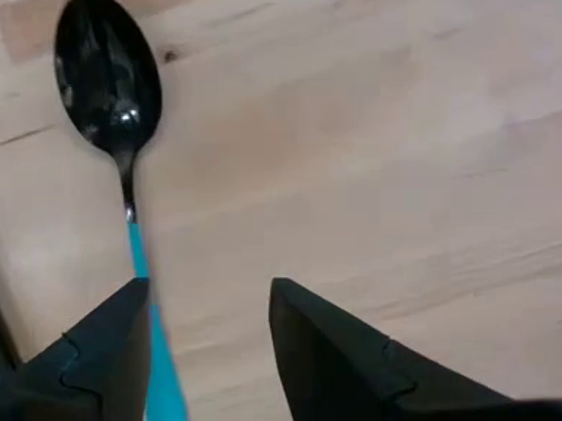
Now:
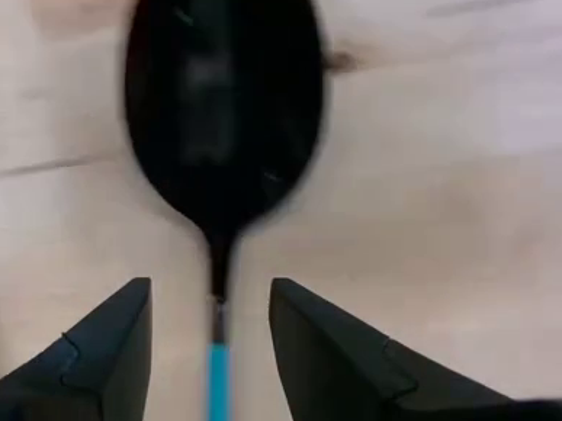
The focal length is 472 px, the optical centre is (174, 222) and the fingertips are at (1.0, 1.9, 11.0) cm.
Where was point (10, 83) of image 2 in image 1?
out of view
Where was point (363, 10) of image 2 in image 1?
[176, 28]
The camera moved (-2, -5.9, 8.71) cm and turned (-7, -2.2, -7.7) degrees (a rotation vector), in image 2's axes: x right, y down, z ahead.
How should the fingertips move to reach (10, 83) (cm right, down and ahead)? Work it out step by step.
In image 1: out of view, so can't triangulate
Depth by eye ≈ 11.5 cm
Right of the camera = (x − centre x) × depth / focal length = (10 − 174) × 11.5 / 472 = -4.0 cm
Down from the camera = (y − centre y) × depth / focal length = (83 − 222) × 11.5 / 472 = -3.4 cm
Offset = (right, down, depth) − fingertips = (-4.0, -3.4, 11.5) − (1.0, 1.9, 11.0) = (-5.0, -5.3, 0.5) cm
If I closed now, would that point be between the fingertips? no
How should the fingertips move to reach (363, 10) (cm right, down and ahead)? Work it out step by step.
In image 1: (176, 28)
Lens distortion: small
With the camera's turn undone = (176, 28) rotated by (7, 2.2, 7.7) degrees = (226, -40)
Disparity in x = 226 − 363 = -137 px
Pixels from centre = 226 − 174 = 52 px
Depth = (focal length × move right − pixels from centre × move ahead) / disparity = (472 × (-2) − 52 × 8.71) / (-137) = (-944 − 452.92) / (-137) = -1396.92 / (-137) = 10.2 cm
Right of the camera = (x − centre x) × depth / focal length = (363 − 174) × 10.2 / 472 = 4.1 cm
Down from the camera = (y − centre y) × depth / focal length = (10 − 222) × 10.2 / 472 = -4.6 cm
Offset = (right, down, depth) − fingertips = (4.1, -4.6, 10.2) − (1.0, 1.9, 11.0) = (3.1, -6.5, -0.8) cm
If I closed now, would that point be between the fingertips? no
